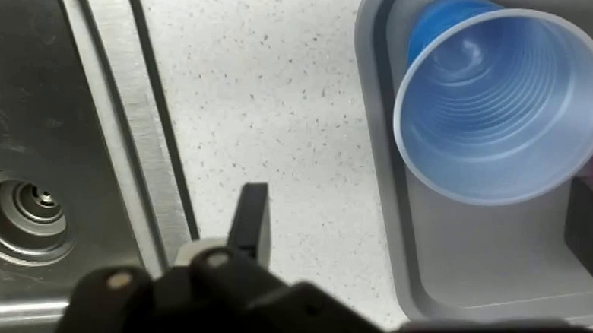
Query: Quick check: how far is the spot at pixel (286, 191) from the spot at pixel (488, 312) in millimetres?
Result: 193
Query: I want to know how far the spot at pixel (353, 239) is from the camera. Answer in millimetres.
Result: 422
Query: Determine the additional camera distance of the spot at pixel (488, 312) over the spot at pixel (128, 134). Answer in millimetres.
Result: 59
